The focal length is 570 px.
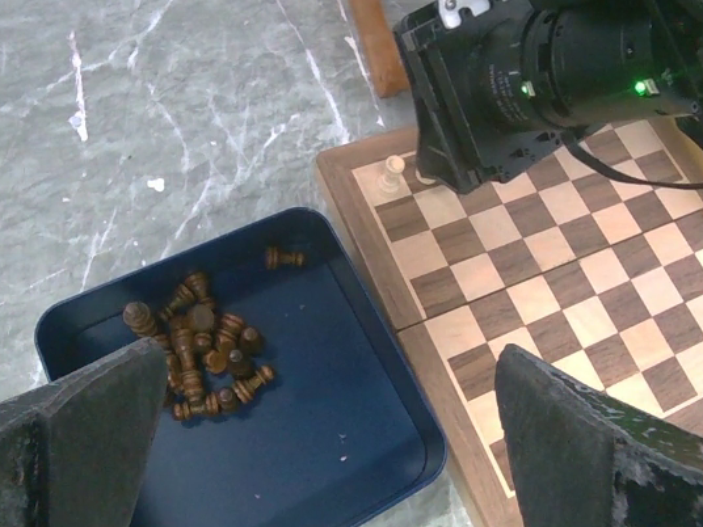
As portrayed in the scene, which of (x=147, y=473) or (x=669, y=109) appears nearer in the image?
(x=669, y=109)

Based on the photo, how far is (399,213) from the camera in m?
0.405

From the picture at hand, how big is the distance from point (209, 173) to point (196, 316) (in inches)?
4.98

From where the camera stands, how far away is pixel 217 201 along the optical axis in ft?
1.373

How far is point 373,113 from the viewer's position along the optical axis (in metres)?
0.466

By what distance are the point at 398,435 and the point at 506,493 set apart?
75mm

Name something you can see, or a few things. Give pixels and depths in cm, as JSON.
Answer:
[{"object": "dark blue tray", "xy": [321, 493], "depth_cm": 34.8}]

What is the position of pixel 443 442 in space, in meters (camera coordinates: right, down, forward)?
(0.054, 0.105, 0.327)

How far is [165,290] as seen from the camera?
37.1 cm

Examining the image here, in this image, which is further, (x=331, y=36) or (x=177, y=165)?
(x=331, y=36)

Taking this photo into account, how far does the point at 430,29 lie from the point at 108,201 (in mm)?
257

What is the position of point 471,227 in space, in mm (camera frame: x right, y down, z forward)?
(86, -26, 408)

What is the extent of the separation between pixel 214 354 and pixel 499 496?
197 mm

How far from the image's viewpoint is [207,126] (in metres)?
0.441

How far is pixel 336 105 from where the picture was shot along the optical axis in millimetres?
465

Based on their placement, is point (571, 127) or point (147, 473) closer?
point (571, 127)

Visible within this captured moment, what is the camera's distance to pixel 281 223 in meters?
0.366

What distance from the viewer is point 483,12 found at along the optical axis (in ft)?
0.945
